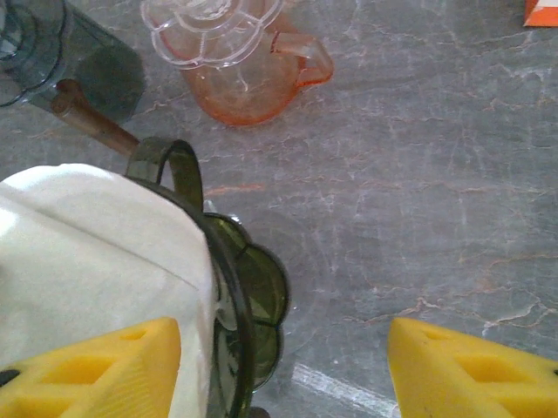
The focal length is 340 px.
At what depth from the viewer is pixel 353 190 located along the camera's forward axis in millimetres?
275

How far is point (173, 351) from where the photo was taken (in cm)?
8.9

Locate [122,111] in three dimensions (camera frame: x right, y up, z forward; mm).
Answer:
(-156, 92, 330)

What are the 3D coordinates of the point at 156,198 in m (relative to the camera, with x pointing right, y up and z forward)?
(-0.036, 0.002, 0.098)

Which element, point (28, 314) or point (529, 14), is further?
point (529, 14)

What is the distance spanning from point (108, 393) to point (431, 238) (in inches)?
9.73

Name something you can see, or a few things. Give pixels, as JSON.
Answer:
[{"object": "pink glass jug", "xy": [244, 78]}]

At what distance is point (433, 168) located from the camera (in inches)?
10.38

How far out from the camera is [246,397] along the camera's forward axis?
0.097 metres

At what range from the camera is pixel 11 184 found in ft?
0.339

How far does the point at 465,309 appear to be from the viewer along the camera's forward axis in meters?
0.249

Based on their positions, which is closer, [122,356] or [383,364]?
[122,356]

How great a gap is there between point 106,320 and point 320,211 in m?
0.189

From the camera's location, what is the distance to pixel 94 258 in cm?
11.9

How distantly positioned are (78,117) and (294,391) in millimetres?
263

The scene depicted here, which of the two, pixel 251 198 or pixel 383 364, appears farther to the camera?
pixel 251 198

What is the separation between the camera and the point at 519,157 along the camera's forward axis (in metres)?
0.251

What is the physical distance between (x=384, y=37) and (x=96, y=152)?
0.943 ft
